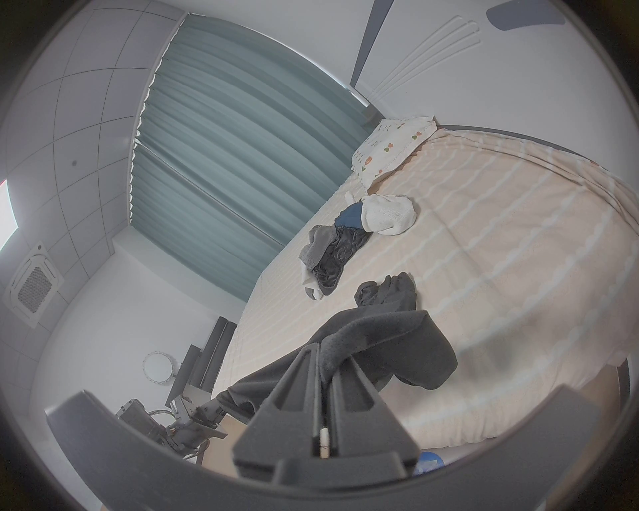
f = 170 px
the point at (292, 136) range from camera - 1.38 m
depth at the point at (336, 243) - 0.58 m
dist the point at (336, 243) to the point at (292, 136) - 1.35 m
